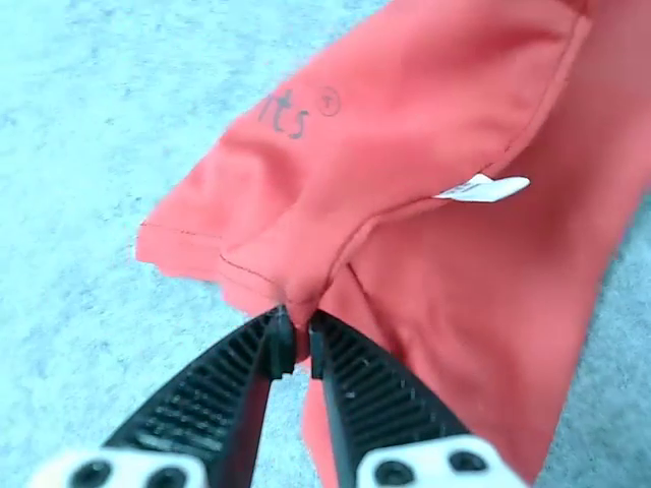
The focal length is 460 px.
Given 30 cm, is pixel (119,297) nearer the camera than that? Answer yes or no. Yes
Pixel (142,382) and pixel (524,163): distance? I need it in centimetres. 19.8 cm
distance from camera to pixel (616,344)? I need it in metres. 0.201 m
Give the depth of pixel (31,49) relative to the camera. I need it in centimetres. 23.8 cm
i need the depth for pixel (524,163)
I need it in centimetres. 18.8 cm
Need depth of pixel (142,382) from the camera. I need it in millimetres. 224 mm
